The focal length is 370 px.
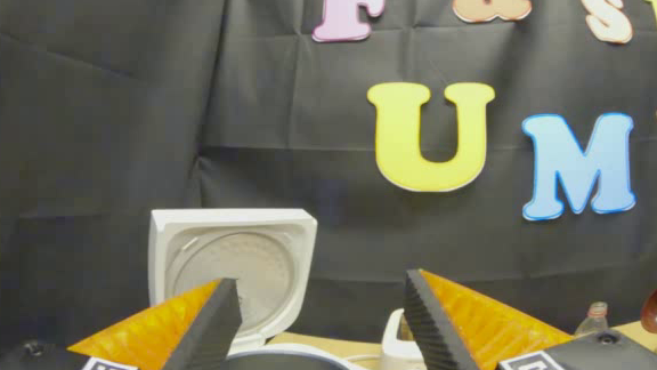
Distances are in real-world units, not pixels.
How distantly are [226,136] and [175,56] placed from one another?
13.12 inches

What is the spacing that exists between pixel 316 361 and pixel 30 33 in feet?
2.960

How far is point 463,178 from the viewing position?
91.6 cm

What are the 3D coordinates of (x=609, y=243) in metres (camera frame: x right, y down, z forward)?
(0.755, 0.225, 0.767)

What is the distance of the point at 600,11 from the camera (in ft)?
2.602

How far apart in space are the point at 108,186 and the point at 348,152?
65.4 cm

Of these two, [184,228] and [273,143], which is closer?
[184,228]

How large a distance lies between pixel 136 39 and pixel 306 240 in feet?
2.561

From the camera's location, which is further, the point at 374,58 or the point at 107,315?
the point at 374,58

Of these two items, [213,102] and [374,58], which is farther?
[213,102]

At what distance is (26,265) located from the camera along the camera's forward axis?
22.92 inches

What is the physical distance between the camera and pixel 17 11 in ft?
1.512

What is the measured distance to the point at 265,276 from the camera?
548 millimetres

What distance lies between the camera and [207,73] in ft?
3.786

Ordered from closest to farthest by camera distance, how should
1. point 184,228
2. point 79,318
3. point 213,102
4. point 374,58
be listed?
point 184,228
point 79,318
point 374,58
point 213,102

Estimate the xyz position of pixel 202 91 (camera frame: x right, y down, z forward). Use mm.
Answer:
(-429, -347, 1141)

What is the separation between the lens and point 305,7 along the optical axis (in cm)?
109.5

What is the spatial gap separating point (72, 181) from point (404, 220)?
0.842 metres

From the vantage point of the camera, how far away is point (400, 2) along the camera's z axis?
39.57 inches

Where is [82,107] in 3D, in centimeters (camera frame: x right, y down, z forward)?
(-58.5, -18.1, 70.7)

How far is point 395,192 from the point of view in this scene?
969mm

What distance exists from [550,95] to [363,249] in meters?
0.713

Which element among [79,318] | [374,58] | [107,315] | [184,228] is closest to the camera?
[184,228]
